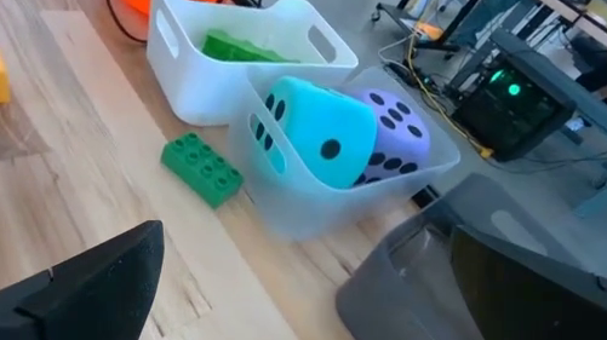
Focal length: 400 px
- Someone named the side of the green brick at (194, 162) that the teal die at (326, 121) is on and got it right. Which side did they name, left or right? Return JSON.
- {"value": "right"}
- Judged from the camera's view, is the sentence 'the green brick at (194, 162) is not on the gripper's left' true or false? Return JSON.
- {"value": "false"}
